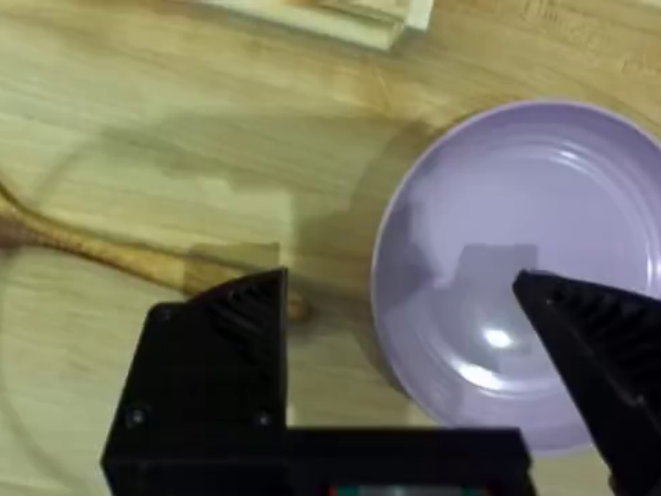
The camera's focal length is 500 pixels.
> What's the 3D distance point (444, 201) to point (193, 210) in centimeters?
13.1
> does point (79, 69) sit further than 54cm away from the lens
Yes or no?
no
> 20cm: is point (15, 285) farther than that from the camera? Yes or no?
yes
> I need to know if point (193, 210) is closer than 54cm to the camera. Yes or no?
yes
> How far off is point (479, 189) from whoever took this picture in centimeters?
27.2
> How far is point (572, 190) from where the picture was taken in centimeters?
27.9
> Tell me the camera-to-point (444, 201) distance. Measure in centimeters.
27.0
